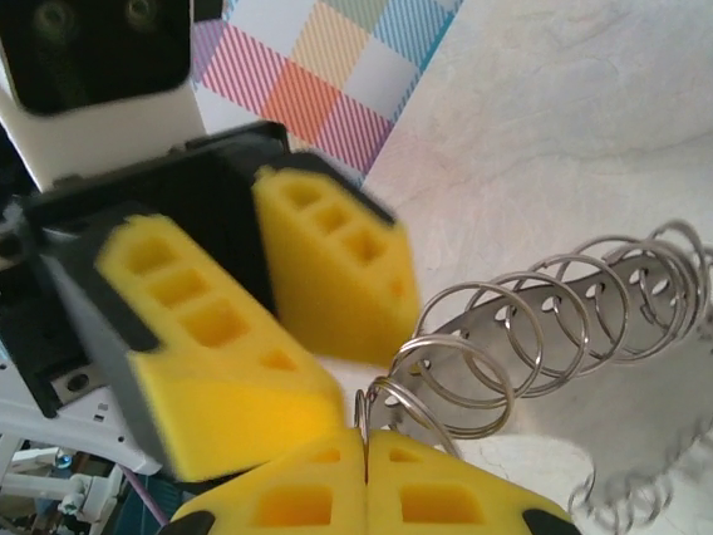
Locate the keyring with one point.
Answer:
(590, 333)

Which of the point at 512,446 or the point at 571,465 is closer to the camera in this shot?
the point at 571,465

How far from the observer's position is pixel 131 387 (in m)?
0.095

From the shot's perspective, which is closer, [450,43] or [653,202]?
[653,202]

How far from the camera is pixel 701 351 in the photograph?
0.231m

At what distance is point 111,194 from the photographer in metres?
0.123

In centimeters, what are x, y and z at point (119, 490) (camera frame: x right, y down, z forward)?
(-61.7, 58.1, 127.4)

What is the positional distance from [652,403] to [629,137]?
0.575 feet

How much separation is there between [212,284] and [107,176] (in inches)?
2.00

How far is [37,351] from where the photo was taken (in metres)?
0.131

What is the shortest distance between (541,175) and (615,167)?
6.6cm

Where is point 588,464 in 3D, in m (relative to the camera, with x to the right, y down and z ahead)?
(0.123, 0.105, 0.260)

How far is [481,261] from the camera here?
405 millimetres

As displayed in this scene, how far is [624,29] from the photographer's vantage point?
1.194 feet

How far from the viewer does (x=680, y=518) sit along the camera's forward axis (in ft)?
0.700

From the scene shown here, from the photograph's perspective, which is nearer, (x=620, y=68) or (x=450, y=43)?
(x=620, y=68)

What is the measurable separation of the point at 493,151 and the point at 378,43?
0.340 m

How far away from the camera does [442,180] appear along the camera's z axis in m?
0.512
